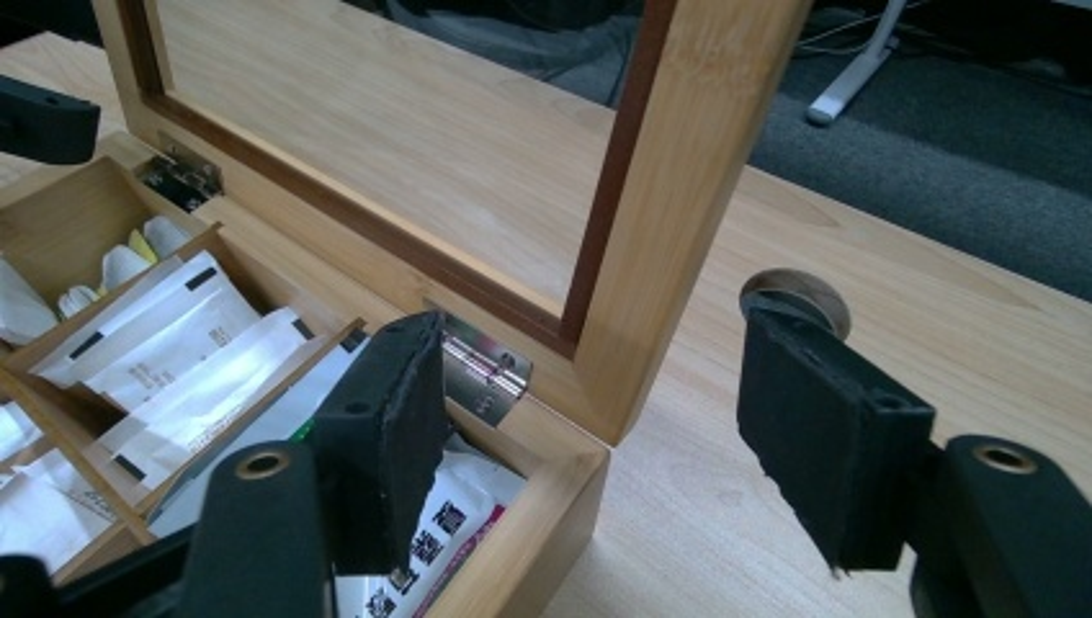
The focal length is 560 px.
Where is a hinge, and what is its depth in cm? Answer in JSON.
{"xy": [488, 372], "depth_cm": 15.1}
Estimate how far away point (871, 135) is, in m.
1.40
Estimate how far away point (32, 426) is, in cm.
15.4
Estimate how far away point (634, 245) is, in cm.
11.1
